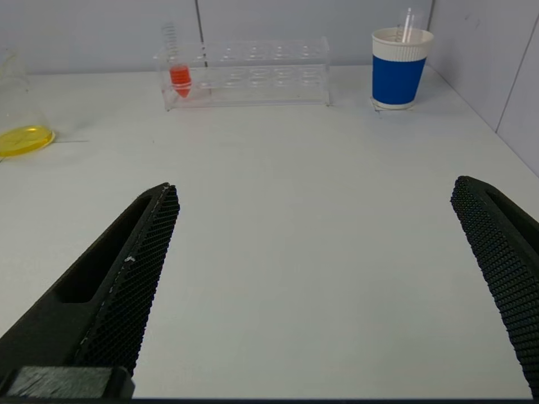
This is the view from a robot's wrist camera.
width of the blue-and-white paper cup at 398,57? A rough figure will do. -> Something like 63 millimeters.
